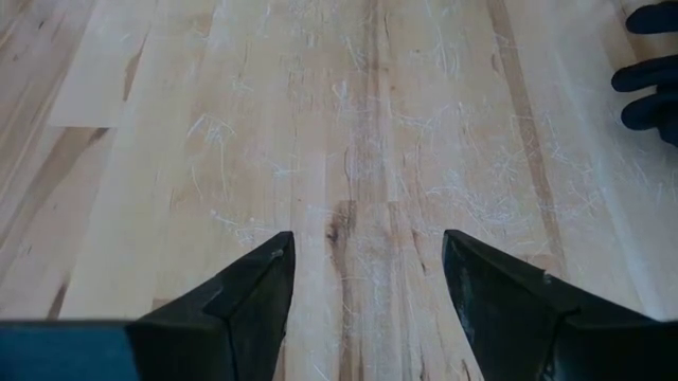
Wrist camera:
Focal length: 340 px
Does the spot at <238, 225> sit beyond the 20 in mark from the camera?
No
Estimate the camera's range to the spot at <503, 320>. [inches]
3.0 in
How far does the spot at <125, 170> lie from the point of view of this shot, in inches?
8.0 in
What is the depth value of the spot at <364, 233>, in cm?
19.7 cm
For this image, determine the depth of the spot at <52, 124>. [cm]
21.4 cm
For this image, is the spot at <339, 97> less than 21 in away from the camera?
Yes
